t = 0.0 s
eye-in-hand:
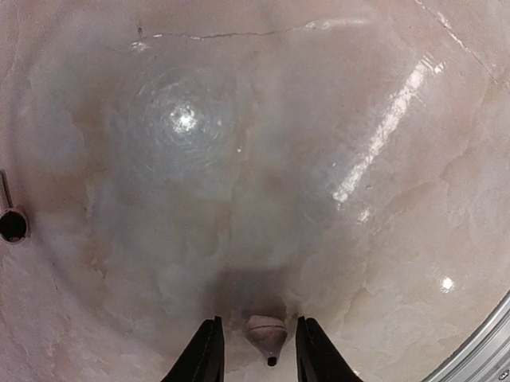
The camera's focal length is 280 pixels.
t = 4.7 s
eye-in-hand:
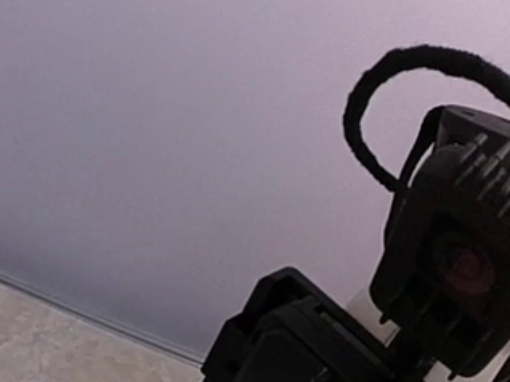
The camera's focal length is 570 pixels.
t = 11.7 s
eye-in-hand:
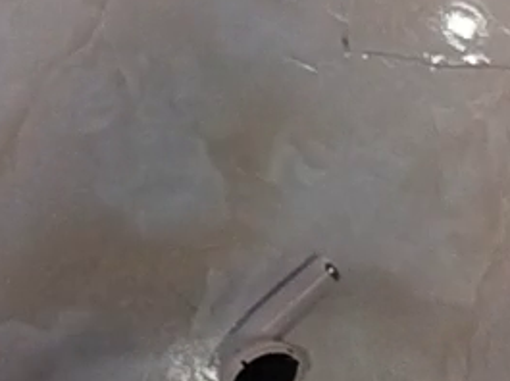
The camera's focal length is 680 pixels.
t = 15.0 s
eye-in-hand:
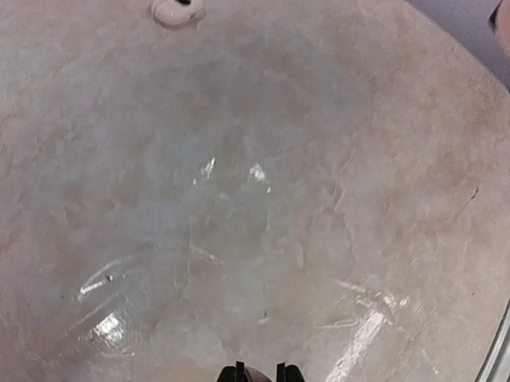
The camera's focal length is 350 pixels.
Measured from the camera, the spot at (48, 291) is 203 mm away.
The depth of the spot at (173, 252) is 231 mm.
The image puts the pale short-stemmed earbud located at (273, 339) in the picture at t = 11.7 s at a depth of 128 mm.
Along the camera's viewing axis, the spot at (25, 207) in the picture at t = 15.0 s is 220 mm out.
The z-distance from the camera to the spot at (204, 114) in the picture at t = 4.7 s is 630 mm.
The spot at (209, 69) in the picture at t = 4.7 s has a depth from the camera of 614 mm.
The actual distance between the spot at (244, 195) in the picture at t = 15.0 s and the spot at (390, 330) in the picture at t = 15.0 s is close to 152 mm.
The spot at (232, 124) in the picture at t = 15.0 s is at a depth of 278 mm.
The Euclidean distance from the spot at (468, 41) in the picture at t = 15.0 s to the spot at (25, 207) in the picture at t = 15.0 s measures 576 mm.
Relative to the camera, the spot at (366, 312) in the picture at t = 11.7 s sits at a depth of 127 mm.
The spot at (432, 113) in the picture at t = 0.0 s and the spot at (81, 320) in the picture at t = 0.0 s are 169 mm apart.
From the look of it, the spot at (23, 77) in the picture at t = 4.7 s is 689 mm from the camera.
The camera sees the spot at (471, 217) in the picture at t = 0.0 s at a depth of 88 mm.
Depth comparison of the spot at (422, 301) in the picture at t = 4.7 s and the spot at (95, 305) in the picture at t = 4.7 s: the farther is the spot at (95, 305) in the picture at t = 4.7 s.
